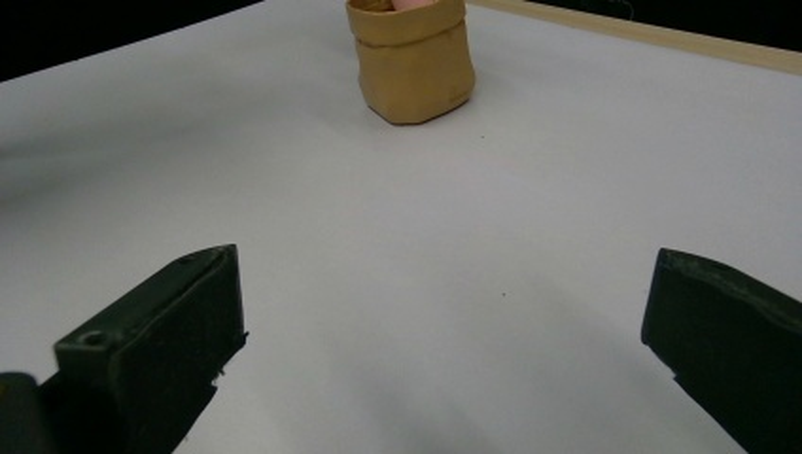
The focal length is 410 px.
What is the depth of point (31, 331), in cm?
20.0
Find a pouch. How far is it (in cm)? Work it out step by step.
Pixel: (417, 65)
Edge pixels: (359, 65), (468, 50)
Span in the image = sqrt((468 - 359)**2 + (65 - 50)**2) = 110 px
True span ~ 7.4 cm
Depth = focal length * true span / span in the image = 410 * 7.4 / 110 = 27.6 cm
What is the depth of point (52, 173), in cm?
30.3
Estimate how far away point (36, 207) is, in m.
0.27
